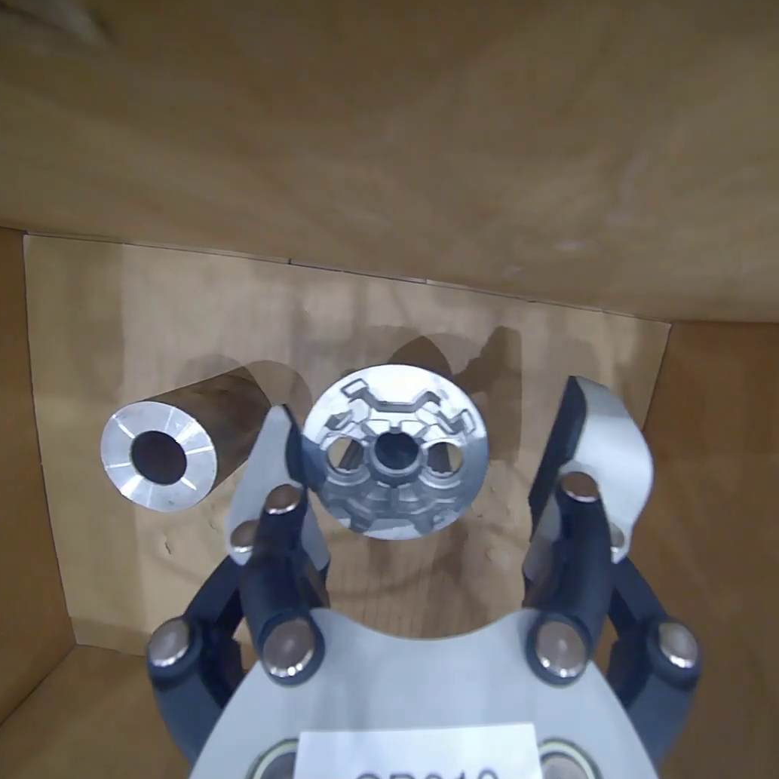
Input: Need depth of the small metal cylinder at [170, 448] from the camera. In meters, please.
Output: 0.127 meters
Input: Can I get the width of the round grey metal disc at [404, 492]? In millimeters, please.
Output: 52 millimeters
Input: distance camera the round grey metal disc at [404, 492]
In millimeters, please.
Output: 109 millimeters
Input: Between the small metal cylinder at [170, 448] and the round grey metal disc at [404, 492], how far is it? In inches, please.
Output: 3.4 inches
